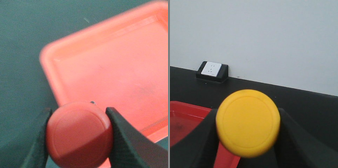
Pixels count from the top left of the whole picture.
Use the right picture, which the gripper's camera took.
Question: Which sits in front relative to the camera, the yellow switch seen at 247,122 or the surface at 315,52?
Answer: the yellow switch seen at 247,122

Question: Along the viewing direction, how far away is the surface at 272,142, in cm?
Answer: 9.8 cm

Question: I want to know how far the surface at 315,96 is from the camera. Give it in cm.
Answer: 82.3 cm

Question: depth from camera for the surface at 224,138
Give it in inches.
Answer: 3.8 in

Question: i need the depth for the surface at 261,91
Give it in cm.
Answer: 82.4 cm

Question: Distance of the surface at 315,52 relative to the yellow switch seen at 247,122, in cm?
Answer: 76.0 cm

